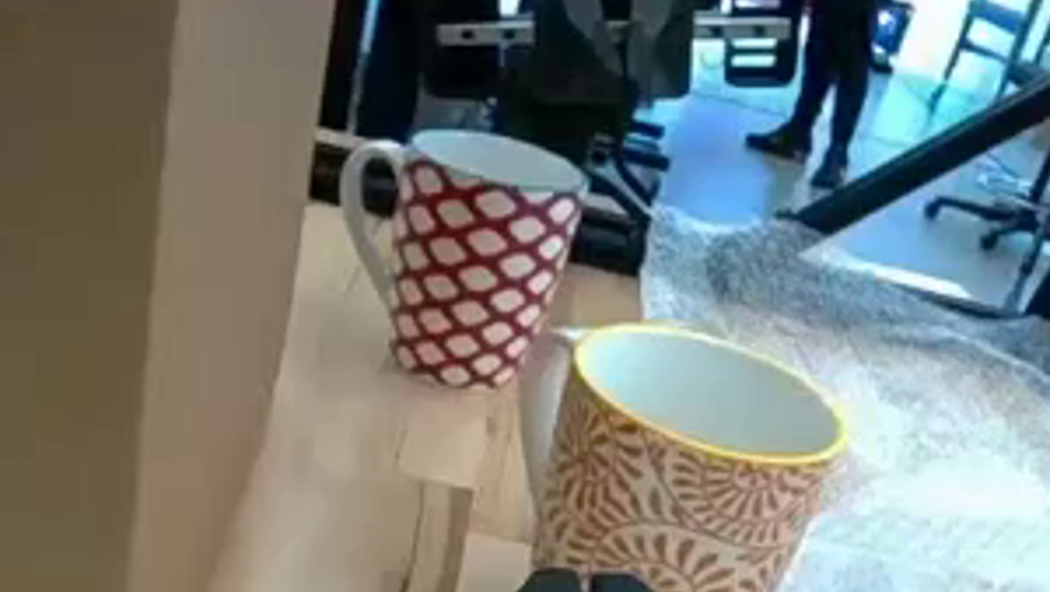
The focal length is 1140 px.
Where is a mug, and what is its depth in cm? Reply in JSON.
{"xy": [488, 187], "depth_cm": 47.8}
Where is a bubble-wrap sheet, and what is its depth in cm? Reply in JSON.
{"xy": [1009, 562], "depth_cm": 45.7}
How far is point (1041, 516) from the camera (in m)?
0.518
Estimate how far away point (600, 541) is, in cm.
32.8
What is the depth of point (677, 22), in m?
0.531
